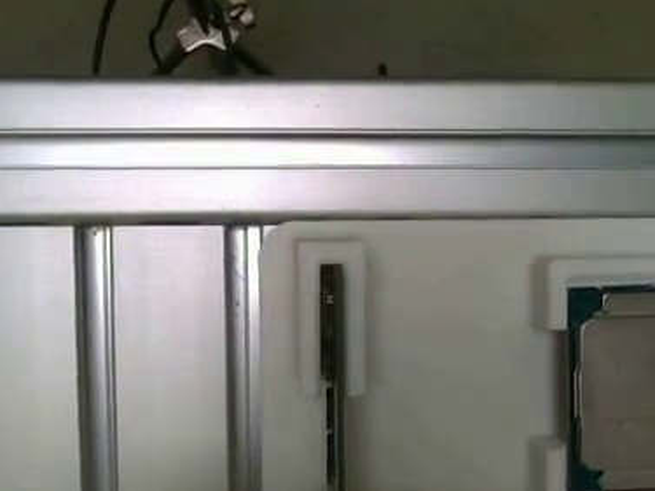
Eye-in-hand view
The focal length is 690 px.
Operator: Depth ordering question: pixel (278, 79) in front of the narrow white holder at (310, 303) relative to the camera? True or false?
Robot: false
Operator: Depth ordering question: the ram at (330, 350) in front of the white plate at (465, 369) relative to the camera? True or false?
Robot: true
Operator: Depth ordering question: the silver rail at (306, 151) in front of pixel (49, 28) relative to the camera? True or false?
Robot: true
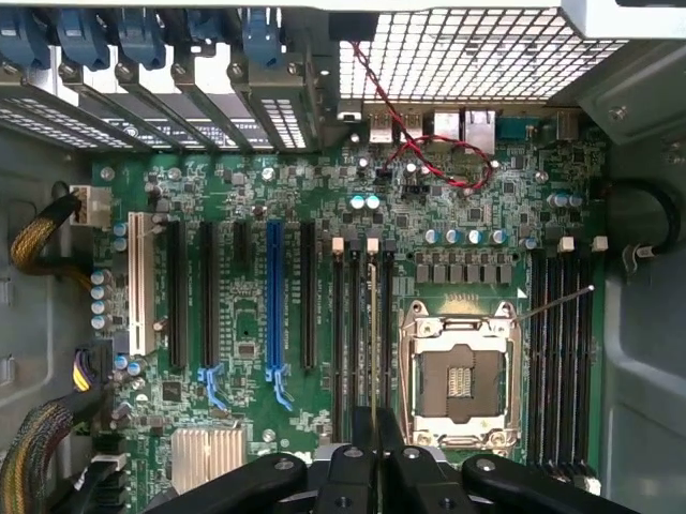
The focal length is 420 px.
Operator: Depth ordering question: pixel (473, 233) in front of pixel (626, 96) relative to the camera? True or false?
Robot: false
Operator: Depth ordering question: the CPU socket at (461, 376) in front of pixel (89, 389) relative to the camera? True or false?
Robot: false
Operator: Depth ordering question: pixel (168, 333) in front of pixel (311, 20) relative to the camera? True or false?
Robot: false
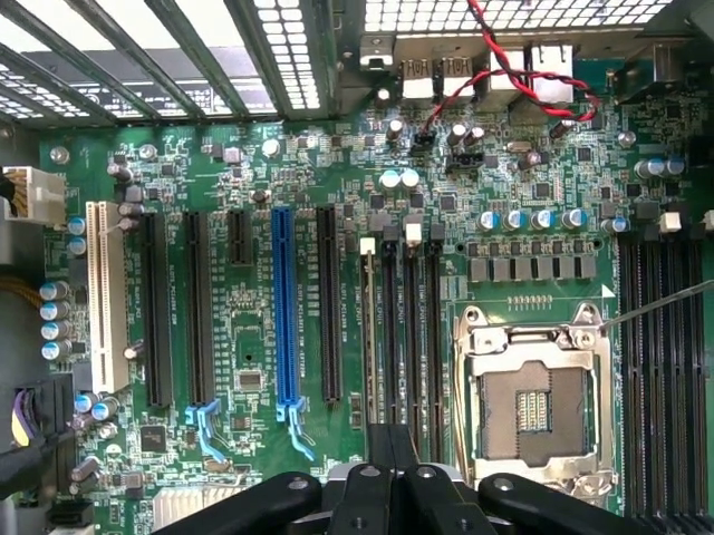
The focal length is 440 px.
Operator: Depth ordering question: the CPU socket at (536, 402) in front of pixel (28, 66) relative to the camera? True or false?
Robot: false
